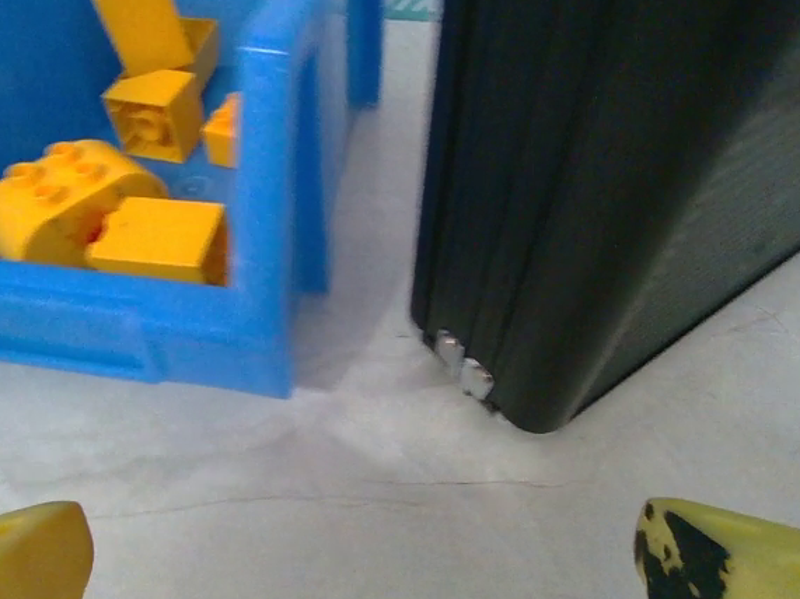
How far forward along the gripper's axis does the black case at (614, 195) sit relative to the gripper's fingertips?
about 2.8 centimetres

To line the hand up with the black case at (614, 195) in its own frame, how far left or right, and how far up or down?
right 4.4 centimetres, up 5.0 centimetres

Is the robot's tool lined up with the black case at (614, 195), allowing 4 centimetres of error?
no

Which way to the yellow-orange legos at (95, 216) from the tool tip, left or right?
left

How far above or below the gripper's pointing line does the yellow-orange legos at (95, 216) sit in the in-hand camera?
up 1.9 centimetres

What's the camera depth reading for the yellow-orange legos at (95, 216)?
about 19.9 centimetres

